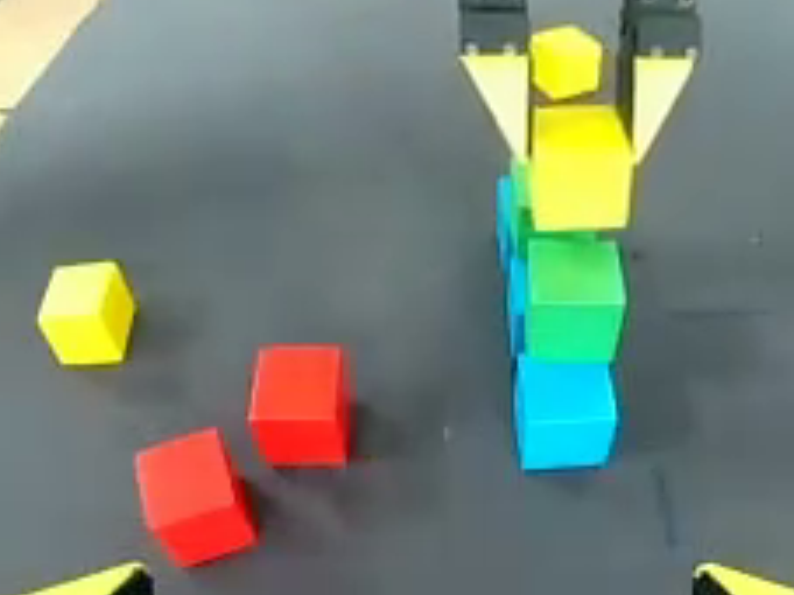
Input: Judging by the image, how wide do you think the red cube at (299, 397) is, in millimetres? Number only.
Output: 33
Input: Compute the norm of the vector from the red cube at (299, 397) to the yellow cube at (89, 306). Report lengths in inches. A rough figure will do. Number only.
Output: 4
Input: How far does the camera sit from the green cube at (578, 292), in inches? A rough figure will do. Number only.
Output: 9
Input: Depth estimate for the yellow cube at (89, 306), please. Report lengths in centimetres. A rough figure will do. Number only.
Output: 27
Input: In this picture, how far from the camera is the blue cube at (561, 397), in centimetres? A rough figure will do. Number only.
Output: 24
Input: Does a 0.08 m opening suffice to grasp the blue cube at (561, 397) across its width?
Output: Yes.
